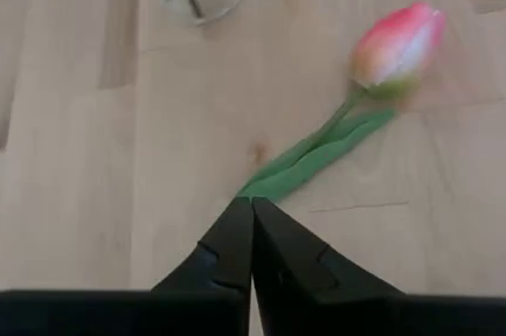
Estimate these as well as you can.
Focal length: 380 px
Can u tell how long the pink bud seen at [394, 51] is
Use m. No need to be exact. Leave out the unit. 0.04
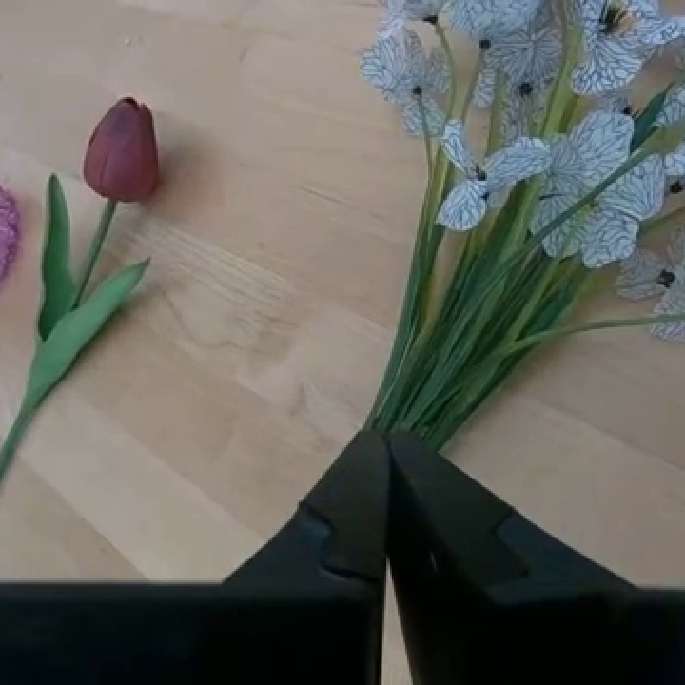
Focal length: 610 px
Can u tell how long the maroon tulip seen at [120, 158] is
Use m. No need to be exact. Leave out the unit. 0.04
